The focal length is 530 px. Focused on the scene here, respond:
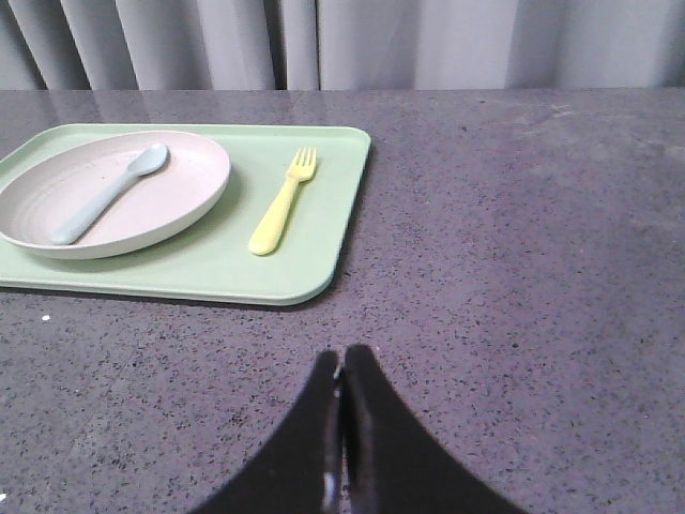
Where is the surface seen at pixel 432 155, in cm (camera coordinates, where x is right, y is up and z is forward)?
(9.2, 8.7, 51.7)

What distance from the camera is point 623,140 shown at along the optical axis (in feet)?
1.68

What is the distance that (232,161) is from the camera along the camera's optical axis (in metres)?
0.53

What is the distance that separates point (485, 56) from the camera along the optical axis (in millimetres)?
621

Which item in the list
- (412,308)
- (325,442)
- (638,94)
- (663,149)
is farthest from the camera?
(638,94)

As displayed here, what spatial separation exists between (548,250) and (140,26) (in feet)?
1.90

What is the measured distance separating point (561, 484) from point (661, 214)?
0.845 ft

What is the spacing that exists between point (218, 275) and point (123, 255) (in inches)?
3.42

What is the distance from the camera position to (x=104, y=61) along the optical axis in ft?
2.43

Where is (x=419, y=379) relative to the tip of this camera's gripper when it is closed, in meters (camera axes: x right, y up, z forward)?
(0.043, -0.046, 0.188)

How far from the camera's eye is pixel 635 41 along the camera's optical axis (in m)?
0.58

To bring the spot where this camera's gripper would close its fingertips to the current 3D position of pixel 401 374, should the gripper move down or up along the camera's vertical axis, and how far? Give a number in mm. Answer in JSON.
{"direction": "down", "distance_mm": 44}

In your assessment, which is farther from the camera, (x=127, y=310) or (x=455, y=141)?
(x=455, y=141)

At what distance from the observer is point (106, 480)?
0.27m

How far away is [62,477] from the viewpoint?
0.896 feet

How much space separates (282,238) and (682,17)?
0.50 m

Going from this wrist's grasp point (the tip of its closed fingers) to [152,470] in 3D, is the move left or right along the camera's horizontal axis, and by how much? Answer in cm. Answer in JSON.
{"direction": "left", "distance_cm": 9.9}

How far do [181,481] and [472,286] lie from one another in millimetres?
216

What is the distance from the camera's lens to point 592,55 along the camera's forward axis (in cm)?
60.7

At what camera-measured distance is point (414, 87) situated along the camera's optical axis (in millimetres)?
669

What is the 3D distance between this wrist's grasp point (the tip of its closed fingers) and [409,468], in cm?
4.8

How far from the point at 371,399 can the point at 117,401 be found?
0.27 m

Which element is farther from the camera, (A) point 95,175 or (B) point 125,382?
(A) point 95,175

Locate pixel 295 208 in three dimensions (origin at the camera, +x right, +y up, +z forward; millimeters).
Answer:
(-37, 31, 455)

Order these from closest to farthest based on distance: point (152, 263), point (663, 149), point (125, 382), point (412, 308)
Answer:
point (125, 382)
point (412, 308)
point (152, 263)
point (663, 149)

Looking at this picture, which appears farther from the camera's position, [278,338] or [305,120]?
[305,120]

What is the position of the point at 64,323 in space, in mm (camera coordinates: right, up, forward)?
(-188, -54, 363)
